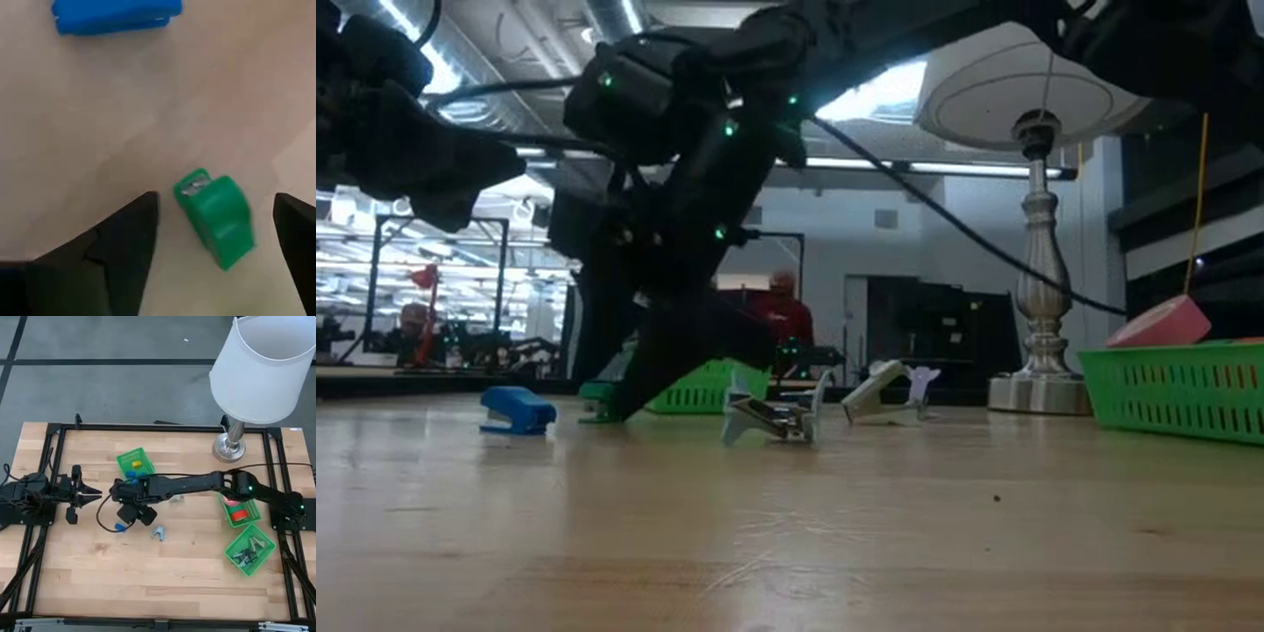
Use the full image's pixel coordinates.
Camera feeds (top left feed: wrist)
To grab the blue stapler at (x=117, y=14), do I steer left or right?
The answer is left.
